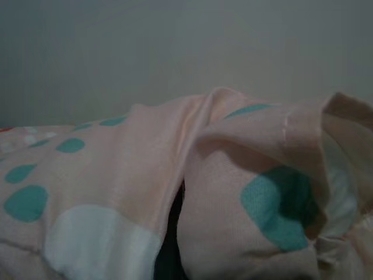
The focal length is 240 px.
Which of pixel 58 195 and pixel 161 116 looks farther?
pixel 161 116

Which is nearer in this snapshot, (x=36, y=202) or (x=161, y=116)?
(x=36, y=202)

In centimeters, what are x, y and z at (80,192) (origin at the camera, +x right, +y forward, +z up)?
(-3.7, 8.1, -1.9)

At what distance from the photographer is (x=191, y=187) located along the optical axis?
0.075 metres

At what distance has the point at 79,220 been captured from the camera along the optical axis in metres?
0.074

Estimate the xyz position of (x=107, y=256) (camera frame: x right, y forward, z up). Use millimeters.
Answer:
(-23, 69, -35)

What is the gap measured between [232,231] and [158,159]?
4.1cm

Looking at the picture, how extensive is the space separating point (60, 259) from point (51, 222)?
0.039 feet

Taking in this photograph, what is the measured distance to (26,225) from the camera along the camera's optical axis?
77mm

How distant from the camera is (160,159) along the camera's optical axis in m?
0.092

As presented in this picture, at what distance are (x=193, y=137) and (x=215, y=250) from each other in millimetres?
42

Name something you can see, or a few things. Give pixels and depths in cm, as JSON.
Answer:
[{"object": "pink cloth", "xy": [233, 192], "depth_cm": 6.5}]

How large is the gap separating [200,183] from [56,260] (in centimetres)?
4.9

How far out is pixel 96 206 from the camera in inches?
3.02

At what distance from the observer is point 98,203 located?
3.04 inches

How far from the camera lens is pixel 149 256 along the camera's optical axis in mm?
69

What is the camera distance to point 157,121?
104 mm
